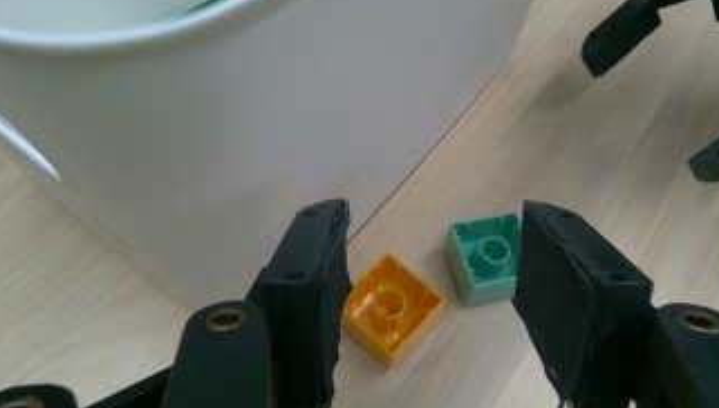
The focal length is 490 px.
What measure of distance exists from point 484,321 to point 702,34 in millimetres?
272

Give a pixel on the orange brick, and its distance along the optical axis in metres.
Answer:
(390, 310), 0.195 metres

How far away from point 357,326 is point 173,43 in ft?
0.423

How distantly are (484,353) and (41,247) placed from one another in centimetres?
20.4

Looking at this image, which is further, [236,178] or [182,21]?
[236,178]

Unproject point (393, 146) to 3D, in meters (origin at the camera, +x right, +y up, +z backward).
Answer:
(0.014, 0.023, -0.201)

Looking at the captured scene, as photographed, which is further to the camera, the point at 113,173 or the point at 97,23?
the point at 97,23

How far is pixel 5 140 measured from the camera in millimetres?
159

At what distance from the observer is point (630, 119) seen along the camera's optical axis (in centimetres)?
27.5

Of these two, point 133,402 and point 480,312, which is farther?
point 480,312

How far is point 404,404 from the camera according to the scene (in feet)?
0.622

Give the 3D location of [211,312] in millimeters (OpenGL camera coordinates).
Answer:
(-22, -16, -74)

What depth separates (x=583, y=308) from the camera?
0.074 meters

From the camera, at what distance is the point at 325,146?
0.150 metres

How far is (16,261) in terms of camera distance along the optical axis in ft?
0.744

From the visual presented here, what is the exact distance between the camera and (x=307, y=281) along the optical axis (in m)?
0.076

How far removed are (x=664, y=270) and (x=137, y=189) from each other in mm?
225

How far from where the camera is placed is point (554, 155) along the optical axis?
260mm
